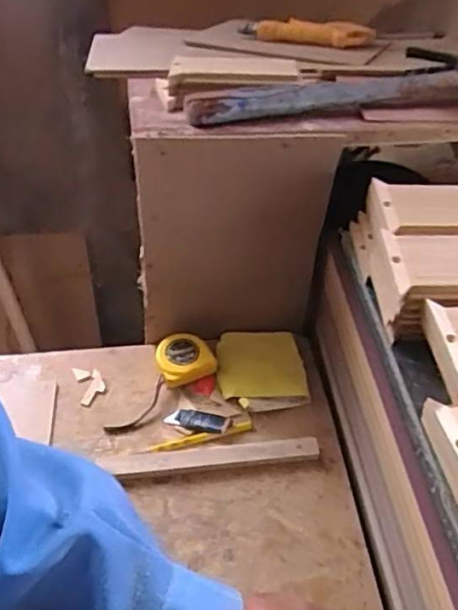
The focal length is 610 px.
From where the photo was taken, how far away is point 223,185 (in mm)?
553

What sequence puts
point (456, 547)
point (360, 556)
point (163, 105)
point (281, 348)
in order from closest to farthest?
point (456, 547), point (360, 556), point (163, 105), point (281, 348)

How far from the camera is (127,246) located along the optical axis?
136.0 centimetres

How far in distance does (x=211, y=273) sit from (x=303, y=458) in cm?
20.4

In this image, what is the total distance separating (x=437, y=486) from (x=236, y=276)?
301 millimetres

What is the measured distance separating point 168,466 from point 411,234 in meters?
0.297

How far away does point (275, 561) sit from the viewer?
504mm

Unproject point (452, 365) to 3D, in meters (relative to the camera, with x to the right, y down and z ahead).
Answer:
(0.152, 0.041, 0.405)

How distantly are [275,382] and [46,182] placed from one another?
2.759 feet

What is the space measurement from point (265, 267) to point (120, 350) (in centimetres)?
18.8

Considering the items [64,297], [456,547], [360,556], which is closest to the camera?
[456,547]

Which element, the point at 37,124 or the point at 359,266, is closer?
the point at 359,266

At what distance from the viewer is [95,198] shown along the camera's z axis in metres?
1.291

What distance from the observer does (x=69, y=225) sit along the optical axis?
4.495ft

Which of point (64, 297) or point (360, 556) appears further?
point (64, 297)

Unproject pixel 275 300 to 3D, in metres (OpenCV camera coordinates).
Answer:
(0.050, -0.005, 0.644)

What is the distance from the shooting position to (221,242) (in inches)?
23.27

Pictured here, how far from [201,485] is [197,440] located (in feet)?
0.149

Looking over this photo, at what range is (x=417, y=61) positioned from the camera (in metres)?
0.634

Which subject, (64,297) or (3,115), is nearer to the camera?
(3,115)

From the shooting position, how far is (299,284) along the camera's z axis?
0.637 meters

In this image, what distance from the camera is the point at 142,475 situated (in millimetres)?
554

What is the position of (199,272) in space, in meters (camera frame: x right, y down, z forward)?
(-0.029, -0.032, 0.611)
